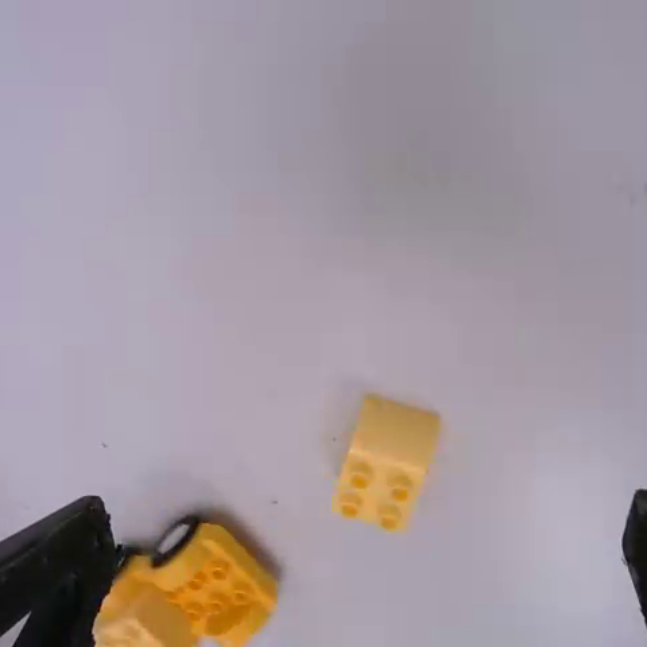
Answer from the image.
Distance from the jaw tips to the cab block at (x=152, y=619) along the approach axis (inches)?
Roughly 3.5 in.
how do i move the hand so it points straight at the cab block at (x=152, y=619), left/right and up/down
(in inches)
Left 3.9 in and down 6.0 in.
